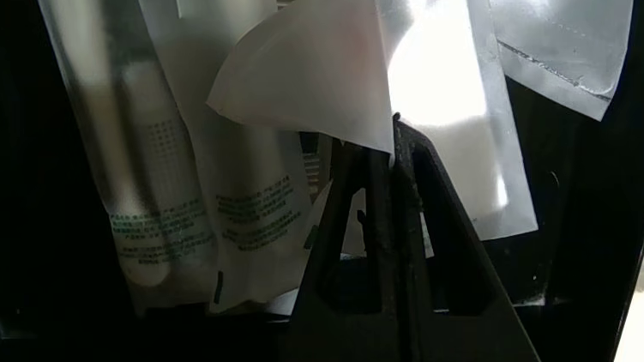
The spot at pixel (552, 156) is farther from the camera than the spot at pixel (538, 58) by 3.8 centimetres.
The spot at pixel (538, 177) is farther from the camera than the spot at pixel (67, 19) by 4.8 centimetres.
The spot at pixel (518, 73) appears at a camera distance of 15.0 centimetres.
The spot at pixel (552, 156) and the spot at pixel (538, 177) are 0.9 centimetres apart.
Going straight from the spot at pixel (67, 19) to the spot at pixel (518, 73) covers 11.9 centimetres.
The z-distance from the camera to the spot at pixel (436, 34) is 13.2 centimetres.
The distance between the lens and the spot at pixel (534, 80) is 15.0 centimetres.
